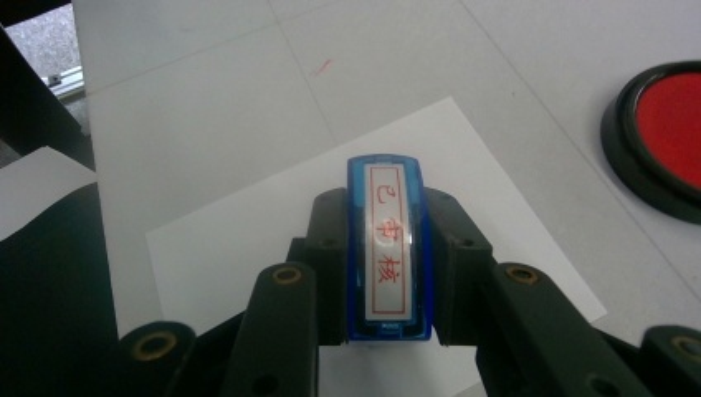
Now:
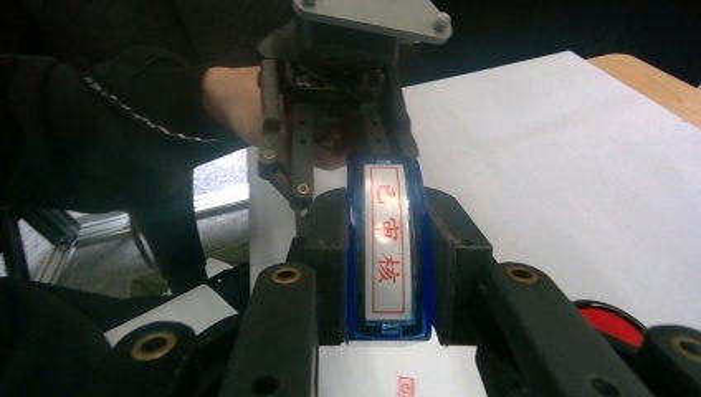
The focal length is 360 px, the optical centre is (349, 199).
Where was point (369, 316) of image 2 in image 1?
moved
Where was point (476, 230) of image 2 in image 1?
on the gripper
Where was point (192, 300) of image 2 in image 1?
[23, 168]
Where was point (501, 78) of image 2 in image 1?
out of view
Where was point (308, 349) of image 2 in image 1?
on the gripper
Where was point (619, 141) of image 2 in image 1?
out of view
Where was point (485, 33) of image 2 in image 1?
out of view
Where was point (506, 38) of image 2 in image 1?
out of view
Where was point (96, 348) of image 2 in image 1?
out of view
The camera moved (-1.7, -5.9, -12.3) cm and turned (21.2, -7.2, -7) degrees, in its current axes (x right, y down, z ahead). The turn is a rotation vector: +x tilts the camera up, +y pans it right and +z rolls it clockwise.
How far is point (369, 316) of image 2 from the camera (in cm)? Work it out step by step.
In image 1: it moved, so can't triangulate
Depth by eye ≈ 8.6 cm
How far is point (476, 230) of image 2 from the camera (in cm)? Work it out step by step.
In image 1: it moves with the camera, so can't triangulate
Depth by eye ≈ 8.1 cm
